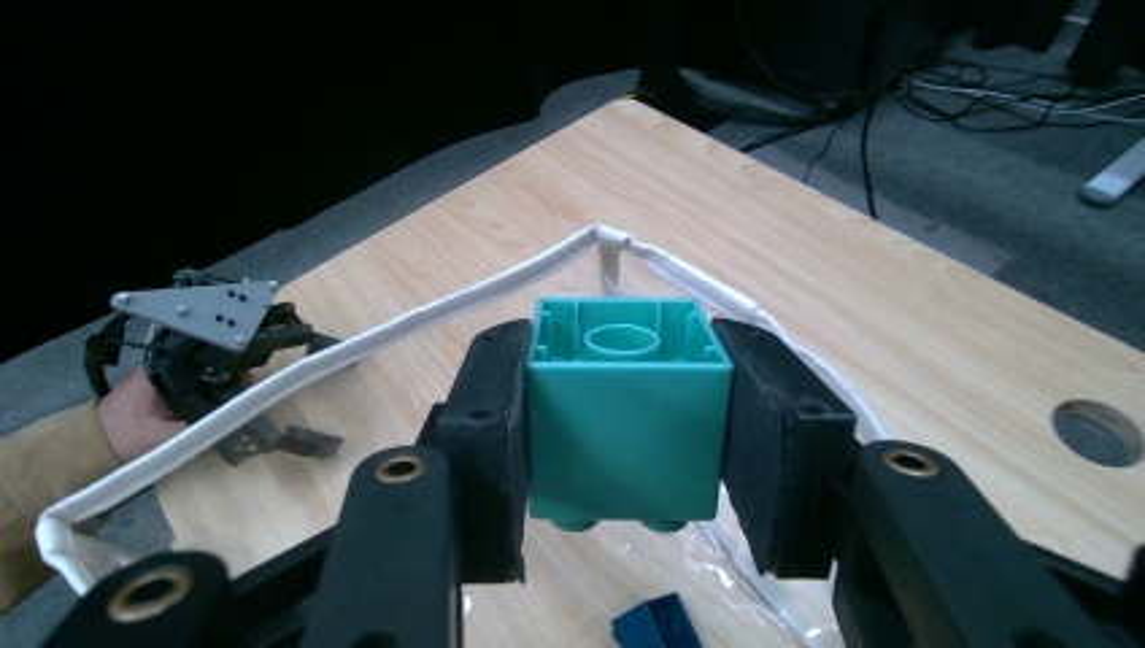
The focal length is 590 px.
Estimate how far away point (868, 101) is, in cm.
165.6
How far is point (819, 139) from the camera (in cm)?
165.7
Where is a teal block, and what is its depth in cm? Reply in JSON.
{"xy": [622, 411], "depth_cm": 8.6}
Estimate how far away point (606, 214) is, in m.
0.57
